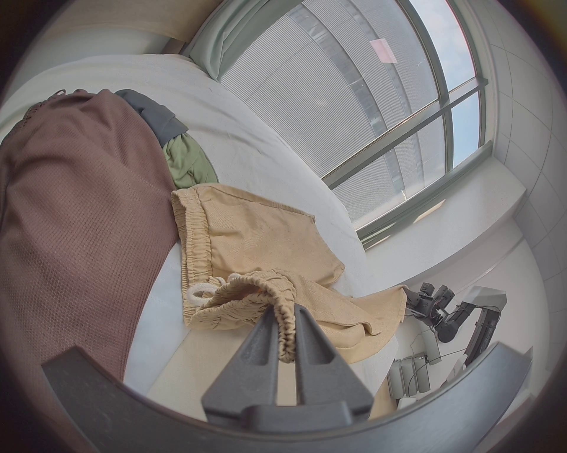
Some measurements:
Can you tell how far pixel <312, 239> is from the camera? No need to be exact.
46 cm
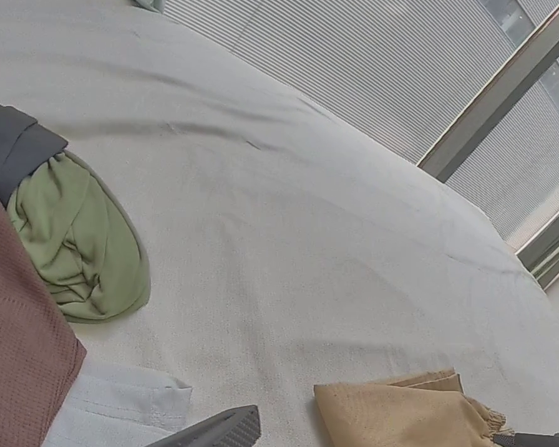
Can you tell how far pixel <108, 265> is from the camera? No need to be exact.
24 cm
